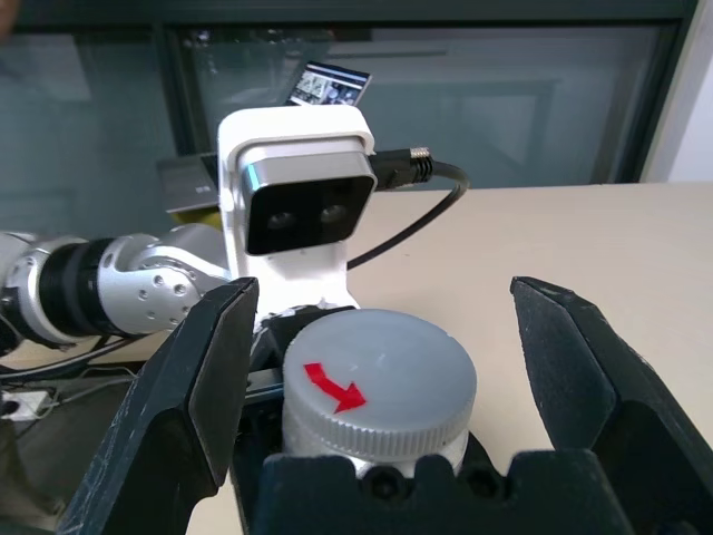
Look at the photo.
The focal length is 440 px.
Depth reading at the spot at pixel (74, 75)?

Approximately 102.9 cm.

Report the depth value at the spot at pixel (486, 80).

About 109.5 cm from the camera.

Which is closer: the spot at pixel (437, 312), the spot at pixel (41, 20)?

Looks like the spot at pixel (437, 312).

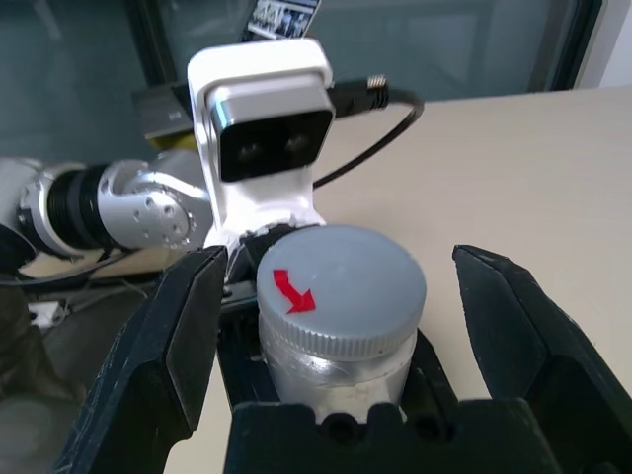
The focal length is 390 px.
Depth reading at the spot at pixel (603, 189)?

Approximately 43.9 cm.

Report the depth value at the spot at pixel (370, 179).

About 50.9 cm from the camera.

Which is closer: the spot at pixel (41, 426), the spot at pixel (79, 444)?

Looks like the spot at pixel (79, 444).

